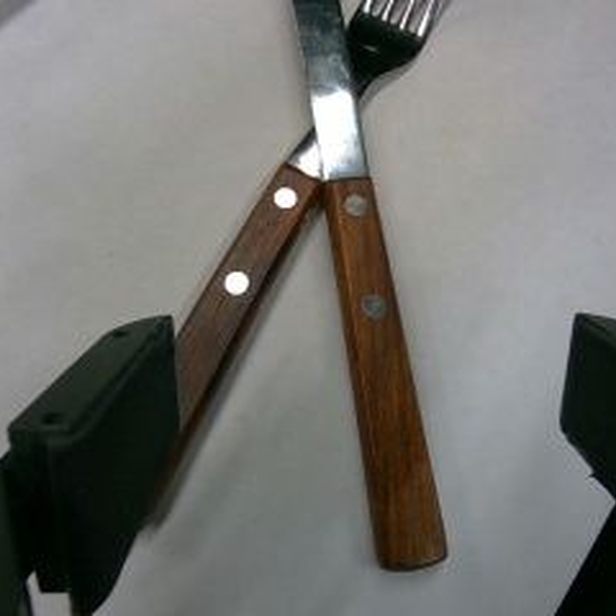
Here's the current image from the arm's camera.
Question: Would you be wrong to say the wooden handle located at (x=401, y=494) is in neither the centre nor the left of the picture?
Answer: no

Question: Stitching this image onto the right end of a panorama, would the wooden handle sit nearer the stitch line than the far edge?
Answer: no

